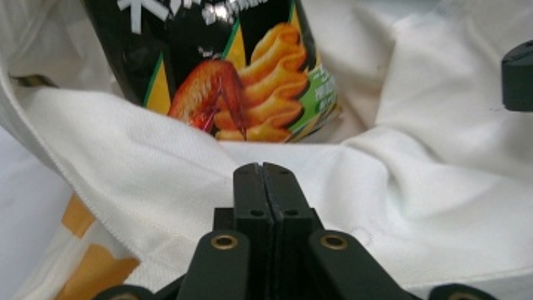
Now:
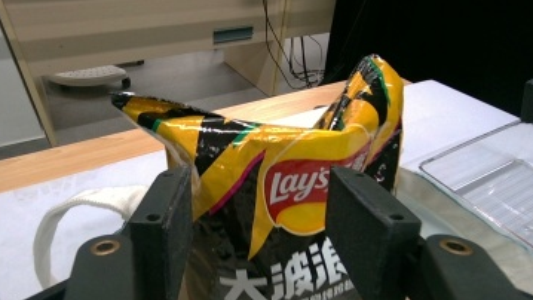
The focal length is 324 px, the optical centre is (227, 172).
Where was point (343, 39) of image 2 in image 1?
out of view
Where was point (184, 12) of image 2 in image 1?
out of view
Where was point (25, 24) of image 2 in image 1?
out of view
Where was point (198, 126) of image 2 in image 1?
out of view
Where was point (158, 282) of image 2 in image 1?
on the gripper
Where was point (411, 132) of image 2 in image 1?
out of view
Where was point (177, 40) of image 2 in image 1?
out of view
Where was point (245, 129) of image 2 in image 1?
out of view
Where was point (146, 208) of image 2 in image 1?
on the gripper
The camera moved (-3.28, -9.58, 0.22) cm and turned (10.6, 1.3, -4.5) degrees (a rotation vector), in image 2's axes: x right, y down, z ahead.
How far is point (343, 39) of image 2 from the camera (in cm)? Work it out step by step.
Same point in image 1: out of view, so can't triangulate
Depth by eye ≈ 143.1 cm
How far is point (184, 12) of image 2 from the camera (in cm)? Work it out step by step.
Same point in image 1: out of view, so can't triangulate
Depth by eye ≈ 135.2 cm
